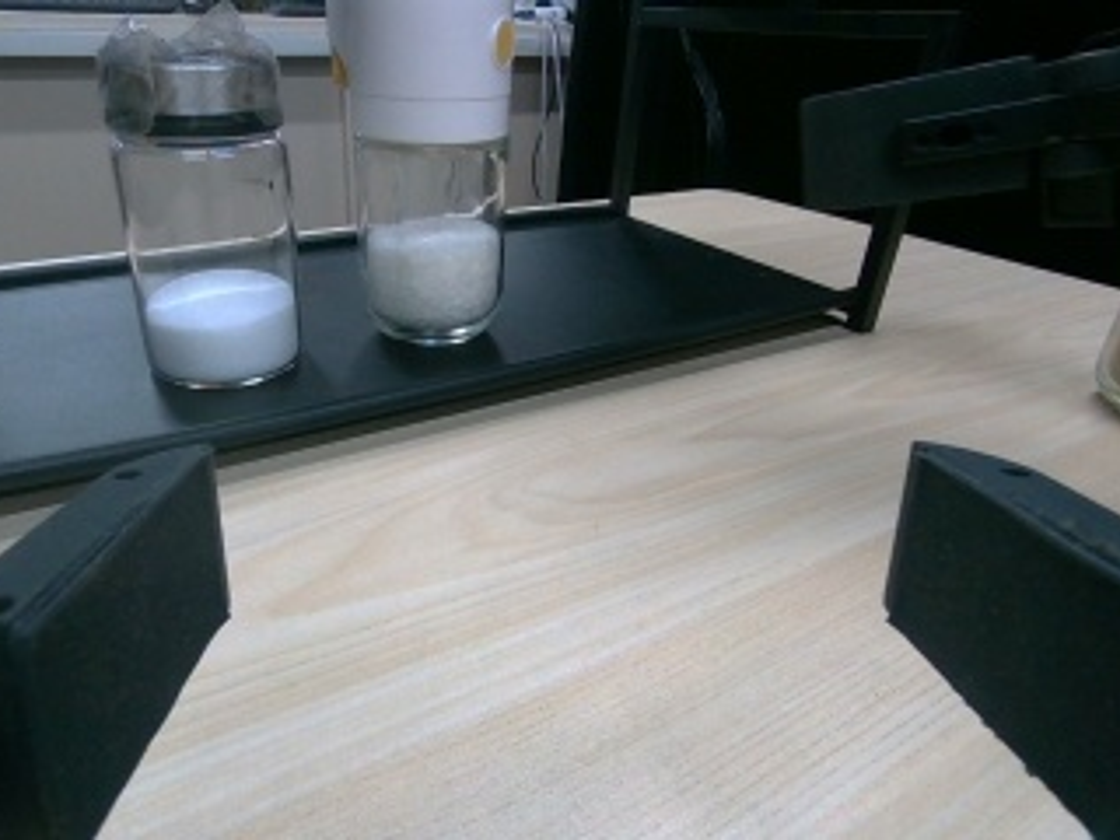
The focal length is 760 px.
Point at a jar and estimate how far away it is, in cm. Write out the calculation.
Position in the image: (201, 166)
Opposite edges: (187, 59), (229, 385)
Apparent size = √((229 - 187)² + (385 - 59)²) = 329 px
Physical size ≈ 10.6 cm
Distance from the camera = focal length × physical size / apparent size = 760 × 10.6 / 329 = 24.5 cm
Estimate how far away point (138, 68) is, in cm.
22.4
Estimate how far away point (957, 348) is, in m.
0.36
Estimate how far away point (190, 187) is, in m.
0.24
